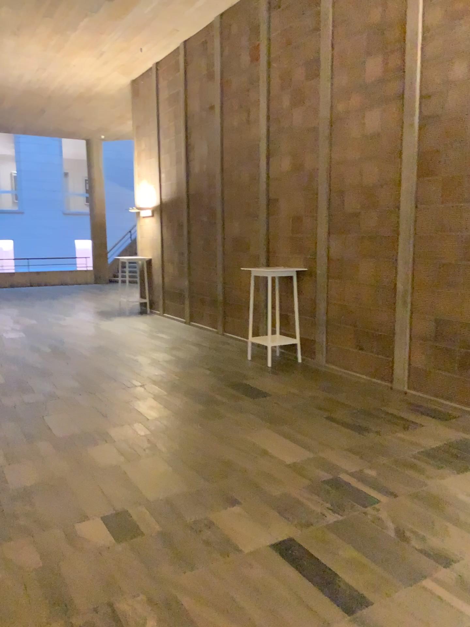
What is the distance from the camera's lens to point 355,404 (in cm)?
478

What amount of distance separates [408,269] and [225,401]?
2.13 m

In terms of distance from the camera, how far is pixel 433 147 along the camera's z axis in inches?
181

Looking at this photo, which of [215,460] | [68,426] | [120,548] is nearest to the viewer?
[120,548]

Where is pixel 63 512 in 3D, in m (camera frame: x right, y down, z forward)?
(-0.96, 1.16, 2.93)

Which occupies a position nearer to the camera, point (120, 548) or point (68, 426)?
point (120, 548)

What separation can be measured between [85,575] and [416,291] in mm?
3735

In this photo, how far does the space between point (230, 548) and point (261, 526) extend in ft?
0.84

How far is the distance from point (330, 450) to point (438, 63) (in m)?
3.45

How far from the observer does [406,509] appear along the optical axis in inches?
116

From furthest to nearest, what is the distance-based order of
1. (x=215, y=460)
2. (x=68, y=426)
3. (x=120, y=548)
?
(x=68, y=426), (x=215, y=460), (x=120, y=548)

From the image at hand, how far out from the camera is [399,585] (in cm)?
232

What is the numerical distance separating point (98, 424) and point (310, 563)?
7.72 feet

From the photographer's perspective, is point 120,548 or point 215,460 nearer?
point 120,548

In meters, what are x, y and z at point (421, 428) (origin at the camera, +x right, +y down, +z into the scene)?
(1.51, 0.98, 4.19)

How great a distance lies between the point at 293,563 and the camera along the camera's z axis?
2.48 m

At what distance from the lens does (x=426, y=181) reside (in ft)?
15.4

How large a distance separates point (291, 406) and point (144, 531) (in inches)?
87.8

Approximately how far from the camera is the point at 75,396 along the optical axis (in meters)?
4.92

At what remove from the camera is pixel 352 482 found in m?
3.28

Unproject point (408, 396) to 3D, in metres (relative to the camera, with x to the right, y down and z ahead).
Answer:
(1.66, 0.86, 4.93)

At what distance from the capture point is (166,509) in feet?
9.69
